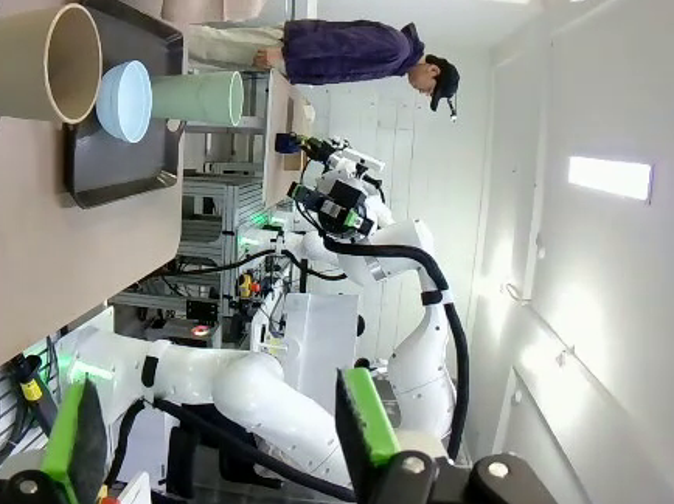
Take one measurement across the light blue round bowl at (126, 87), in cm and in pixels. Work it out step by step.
True size ≈ 10.1 cm
Edges: (124, 64), (124, 140)
Apparent size = 140 - 64 = 76 px
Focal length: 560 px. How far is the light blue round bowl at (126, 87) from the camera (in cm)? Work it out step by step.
Depth = focal length * true size / apparent size = 560 * 10.1 / 76 = 74.4 cm
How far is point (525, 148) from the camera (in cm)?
435.3
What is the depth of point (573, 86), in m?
3.354
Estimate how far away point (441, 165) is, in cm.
545.8
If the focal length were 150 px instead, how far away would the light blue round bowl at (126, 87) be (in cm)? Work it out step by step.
Depth = focal length * true size / apparent size = 150 * 10.1 / 76 = 19.9 cm
